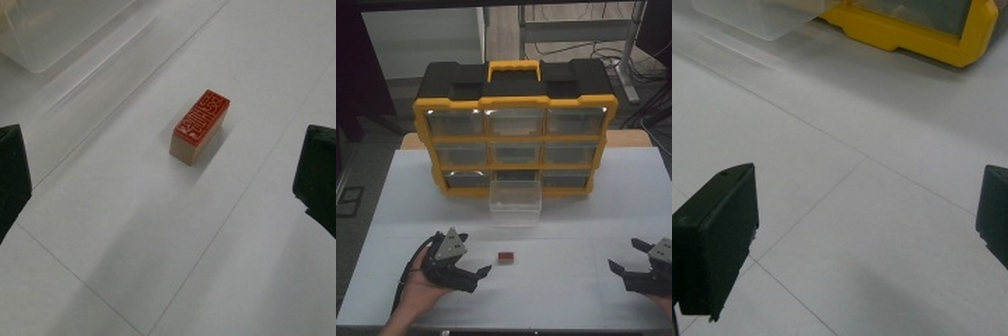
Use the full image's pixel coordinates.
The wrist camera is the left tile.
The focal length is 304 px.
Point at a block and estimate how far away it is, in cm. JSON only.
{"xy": [201, 126], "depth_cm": 15.4}
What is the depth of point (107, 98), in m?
0.194
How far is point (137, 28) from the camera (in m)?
0.228
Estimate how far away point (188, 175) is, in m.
0.166
